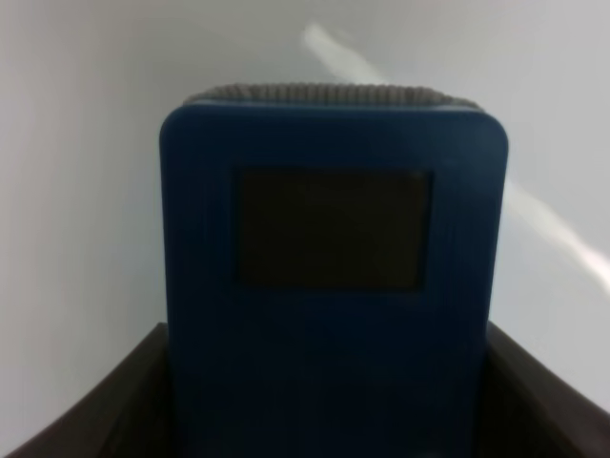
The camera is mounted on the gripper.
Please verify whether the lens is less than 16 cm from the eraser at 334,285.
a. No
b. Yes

b

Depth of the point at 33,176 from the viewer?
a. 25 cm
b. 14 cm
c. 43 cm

a

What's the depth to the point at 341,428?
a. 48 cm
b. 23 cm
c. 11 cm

c

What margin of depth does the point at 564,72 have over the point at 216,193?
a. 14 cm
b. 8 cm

a

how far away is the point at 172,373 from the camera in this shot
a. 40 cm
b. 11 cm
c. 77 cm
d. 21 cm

b

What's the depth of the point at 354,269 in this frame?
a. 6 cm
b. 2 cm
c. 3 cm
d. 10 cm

d

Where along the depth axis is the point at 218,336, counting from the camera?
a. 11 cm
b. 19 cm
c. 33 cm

a

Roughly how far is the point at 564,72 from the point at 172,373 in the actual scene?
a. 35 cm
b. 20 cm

b

